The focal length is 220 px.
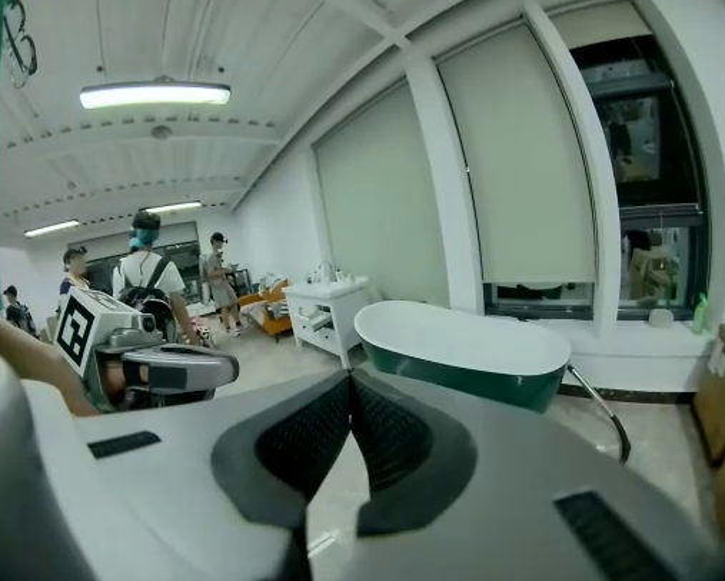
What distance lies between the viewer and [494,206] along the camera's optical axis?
1283mm

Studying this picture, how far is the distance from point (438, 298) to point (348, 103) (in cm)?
201.8

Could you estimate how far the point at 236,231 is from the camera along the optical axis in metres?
4.672

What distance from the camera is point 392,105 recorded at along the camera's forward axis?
4.933 ft

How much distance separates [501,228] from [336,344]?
5.387ft

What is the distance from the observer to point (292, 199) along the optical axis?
2739mm

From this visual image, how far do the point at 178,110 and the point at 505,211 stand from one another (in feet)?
10.003

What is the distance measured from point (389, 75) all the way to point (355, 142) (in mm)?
749

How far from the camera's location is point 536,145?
949 millimetres

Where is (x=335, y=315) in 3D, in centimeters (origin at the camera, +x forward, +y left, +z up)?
(187.8, 23.6, -22.1)

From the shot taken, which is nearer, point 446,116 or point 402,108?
point 446,116

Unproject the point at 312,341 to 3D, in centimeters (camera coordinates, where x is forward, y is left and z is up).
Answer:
(228.9, 53.5, -55.5)

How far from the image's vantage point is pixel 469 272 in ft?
4.632

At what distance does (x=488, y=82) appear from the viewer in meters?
0.961

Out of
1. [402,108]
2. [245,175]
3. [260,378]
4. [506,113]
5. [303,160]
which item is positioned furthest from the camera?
[245,175]

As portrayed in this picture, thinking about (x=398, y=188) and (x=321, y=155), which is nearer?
(x=398, y=188)

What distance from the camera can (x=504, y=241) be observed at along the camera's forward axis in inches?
51.55

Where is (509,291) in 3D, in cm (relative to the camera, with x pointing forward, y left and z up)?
(163.9, -124.0, -3.0)

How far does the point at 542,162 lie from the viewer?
0.967m

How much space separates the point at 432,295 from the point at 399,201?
879 millimetres

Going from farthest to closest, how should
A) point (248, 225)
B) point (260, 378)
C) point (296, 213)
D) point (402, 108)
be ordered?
1. point (248, 225)
2. point (296, 213)
3. point (260, 378)
4. point (402, 108)

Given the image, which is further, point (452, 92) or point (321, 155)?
point (321, 155)

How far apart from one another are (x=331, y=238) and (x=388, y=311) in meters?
1.388
